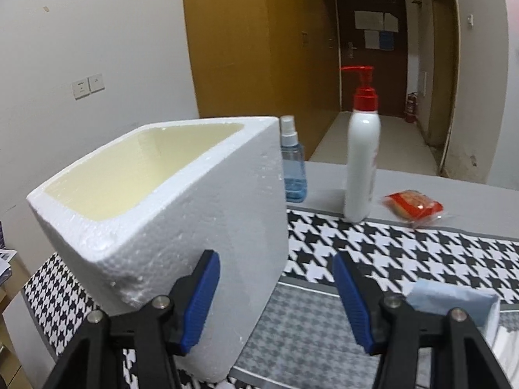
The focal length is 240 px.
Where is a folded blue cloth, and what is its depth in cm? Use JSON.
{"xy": [456, 302], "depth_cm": 15.0}
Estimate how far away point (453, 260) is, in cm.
22.9
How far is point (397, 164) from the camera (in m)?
2.012
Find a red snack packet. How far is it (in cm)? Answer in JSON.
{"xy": [413, 206], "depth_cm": 29.4}
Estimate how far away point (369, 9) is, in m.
2.522
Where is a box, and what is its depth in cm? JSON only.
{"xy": [181, 240], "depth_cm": 10.7}
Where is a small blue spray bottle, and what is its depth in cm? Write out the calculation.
Pixel: (293, 169)
Opposite edges: (288, 115), (297, 203)
Span in the image = sqrt((297 - 288)^2 + (203 - 115)^2) = 88 px
Actual span ≈ 13.2 cm
Distance from the camera = focal length * actual span / span in the image = 240 * 13.2 / 88 = 36.0 cm
